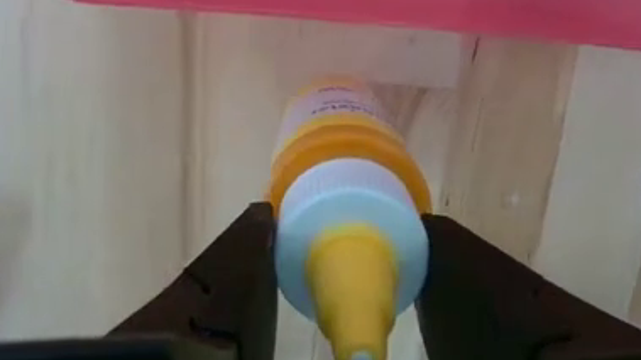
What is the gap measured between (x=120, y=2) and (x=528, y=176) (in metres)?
0.17

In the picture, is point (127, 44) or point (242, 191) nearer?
point (127, 44)

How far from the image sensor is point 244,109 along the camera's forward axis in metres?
0.20

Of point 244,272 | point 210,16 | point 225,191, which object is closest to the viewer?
point 244,272

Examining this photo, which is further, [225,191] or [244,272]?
[225,191]

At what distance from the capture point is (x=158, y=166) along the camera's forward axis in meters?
0.21

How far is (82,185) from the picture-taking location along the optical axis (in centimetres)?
21.0

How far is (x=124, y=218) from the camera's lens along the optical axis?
215 millimetres

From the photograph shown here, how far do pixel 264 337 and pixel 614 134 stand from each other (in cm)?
18.1

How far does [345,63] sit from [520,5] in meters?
0.07

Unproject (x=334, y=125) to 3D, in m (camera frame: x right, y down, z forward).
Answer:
(0.003, -0.012, 0.116)

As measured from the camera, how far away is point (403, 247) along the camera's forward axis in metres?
0.09

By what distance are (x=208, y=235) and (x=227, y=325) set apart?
0.16 m

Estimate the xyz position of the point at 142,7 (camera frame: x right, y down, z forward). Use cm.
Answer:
(-6.3, -6.1, 18.8)

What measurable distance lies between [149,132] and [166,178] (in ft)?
0.06

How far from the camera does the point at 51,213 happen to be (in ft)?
0.70

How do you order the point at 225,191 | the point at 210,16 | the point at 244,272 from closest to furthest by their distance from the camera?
the point at 244,272
the point at 210,16
the point at 225,191

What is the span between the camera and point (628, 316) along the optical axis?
0.24 m

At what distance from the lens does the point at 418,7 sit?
0.19 meters

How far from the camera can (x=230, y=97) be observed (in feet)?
0.66

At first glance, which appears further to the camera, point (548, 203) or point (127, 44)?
point (548, 203)

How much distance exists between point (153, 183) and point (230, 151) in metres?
0.03

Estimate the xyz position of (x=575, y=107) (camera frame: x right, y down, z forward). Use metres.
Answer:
(0.096, -0.028, 0.208)
